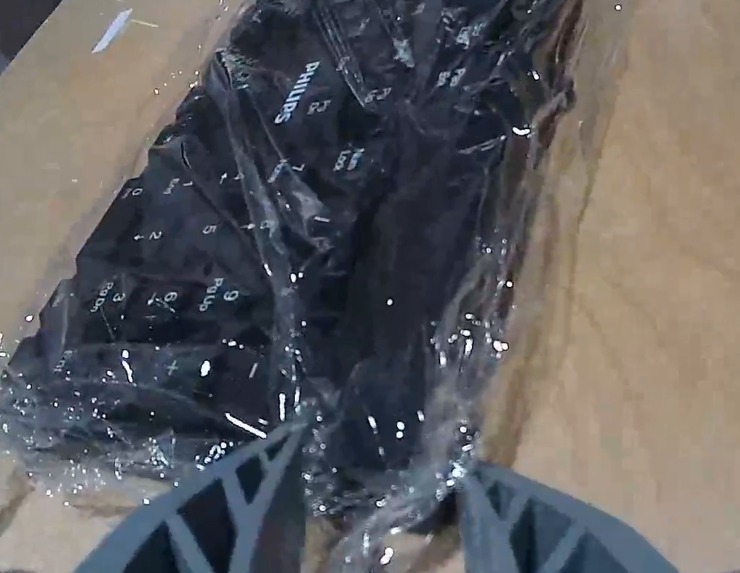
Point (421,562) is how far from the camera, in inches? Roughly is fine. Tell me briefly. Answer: 5in or so.
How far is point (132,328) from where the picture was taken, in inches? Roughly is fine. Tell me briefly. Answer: Maybe 6in.
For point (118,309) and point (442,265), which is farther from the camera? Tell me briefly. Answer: Looks like point (118,309).
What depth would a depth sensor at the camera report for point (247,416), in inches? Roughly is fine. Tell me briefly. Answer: Roughly 5in.
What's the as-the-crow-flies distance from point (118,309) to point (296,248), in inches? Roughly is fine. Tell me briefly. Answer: Estimated: 2in.
